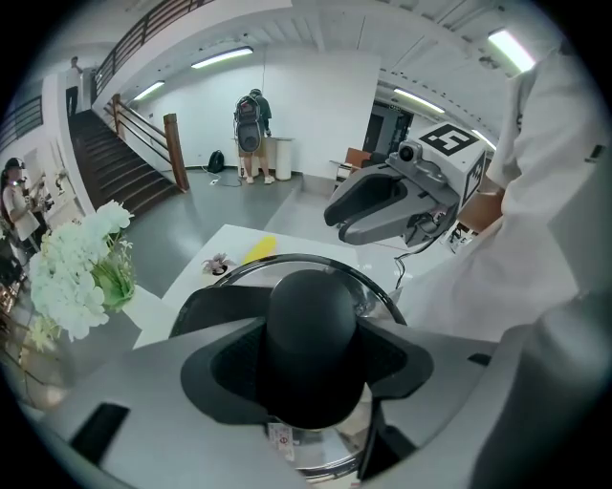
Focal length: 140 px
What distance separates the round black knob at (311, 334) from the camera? 8.9 cm.
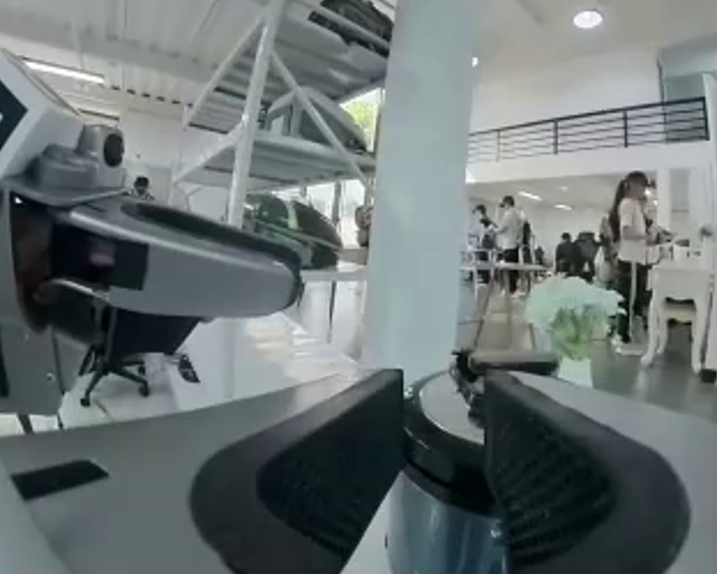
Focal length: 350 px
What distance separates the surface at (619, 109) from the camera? 462.0 cm.
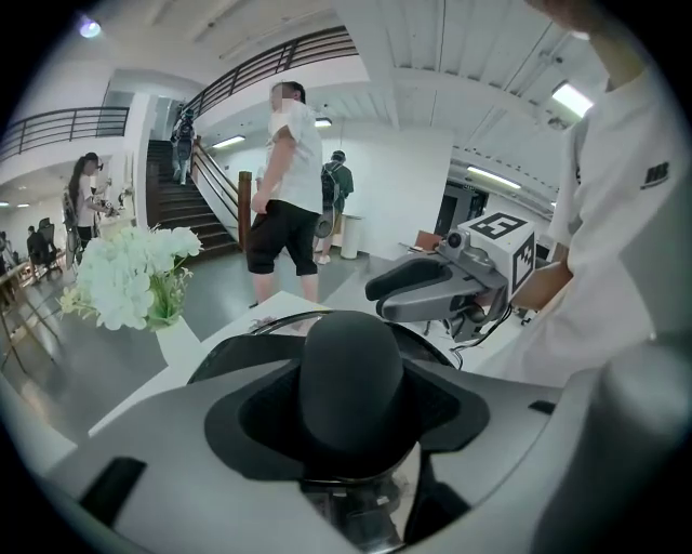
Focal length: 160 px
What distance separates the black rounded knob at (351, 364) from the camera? 9.3 cm.
